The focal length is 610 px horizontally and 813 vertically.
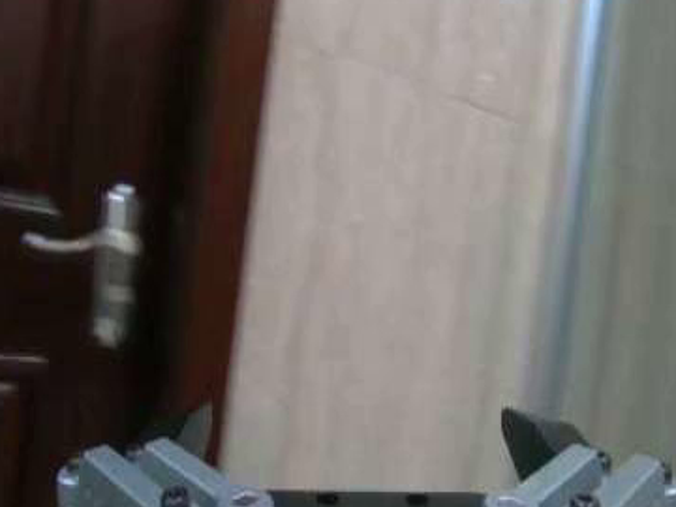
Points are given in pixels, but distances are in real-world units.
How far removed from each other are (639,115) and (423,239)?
0.41 meters

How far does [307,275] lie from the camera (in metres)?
0.74

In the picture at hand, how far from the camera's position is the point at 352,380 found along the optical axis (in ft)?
2.56

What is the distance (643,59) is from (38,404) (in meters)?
0.93

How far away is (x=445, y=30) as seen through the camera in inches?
32.07

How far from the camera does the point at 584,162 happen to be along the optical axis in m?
0.92

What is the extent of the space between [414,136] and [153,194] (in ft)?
1.10

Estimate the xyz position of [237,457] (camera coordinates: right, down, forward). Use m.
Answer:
(-0.115, 0.176, 0.709)

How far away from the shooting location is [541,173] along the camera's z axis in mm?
929

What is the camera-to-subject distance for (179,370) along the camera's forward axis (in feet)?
2.15

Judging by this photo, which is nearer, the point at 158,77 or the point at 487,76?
the point at 158,77

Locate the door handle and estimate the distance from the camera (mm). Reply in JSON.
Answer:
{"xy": [107, 256], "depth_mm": 689}

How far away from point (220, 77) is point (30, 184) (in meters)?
0.23

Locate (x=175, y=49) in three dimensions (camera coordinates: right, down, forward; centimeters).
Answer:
(-19.3, -18.2, 71.8)

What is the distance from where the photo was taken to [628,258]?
96.0 cm

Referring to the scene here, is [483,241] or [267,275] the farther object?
[483,241]

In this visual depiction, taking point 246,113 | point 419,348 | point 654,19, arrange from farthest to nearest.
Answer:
point 654,19, point 419,348, point 246,113

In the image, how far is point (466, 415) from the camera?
88.4 centimetres
